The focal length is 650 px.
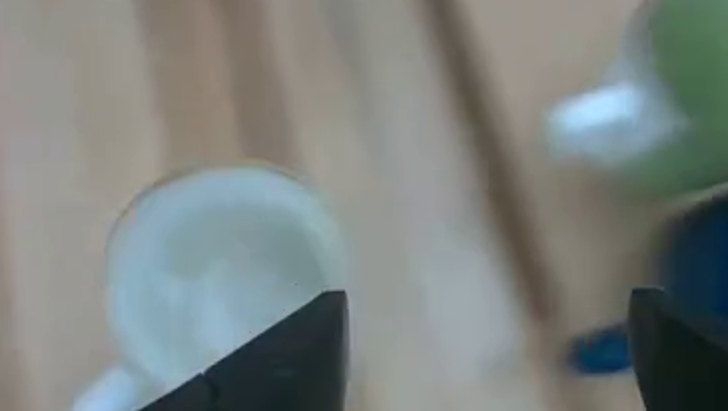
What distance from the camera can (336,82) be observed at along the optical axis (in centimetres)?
40.6

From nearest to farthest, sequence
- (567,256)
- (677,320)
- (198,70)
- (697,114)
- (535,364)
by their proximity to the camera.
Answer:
(677,320) < (697,114) < (567,256) < (535,364) < (198,70)

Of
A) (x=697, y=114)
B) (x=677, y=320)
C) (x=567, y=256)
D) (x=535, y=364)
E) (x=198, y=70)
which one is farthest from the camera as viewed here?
(x=198, y=70)

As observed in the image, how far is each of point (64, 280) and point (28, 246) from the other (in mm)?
28

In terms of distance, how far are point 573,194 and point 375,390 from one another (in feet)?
0.502

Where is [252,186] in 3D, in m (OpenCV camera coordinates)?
(-0.044, -0.008, 0.264)

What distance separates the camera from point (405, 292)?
1.227 ft

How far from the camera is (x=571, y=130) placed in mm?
272

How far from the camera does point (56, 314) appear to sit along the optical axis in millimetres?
365

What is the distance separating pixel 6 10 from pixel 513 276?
1.134ft

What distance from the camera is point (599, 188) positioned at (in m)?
0.348

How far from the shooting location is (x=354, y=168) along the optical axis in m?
0.392

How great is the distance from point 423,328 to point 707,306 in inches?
6.14

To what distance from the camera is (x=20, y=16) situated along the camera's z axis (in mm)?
411

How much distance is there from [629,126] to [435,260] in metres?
0.145

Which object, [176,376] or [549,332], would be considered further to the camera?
[549,332]

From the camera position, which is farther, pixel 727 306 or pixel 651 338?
pixel 727 306

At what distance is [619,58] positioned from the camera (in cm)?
36.8

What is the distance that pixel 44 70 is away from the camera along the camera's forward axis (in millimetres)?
402

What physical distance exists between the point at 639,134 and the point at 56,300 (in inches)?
12.29

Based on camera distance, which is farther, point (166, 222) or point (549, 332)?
point (549, 332)

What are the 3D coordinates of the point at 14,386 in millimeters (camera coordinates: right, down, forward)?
(-180, 94, 355)

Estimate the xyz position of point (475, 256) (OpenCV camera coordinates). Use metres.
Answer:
(0.067, 0.030, 0.380)
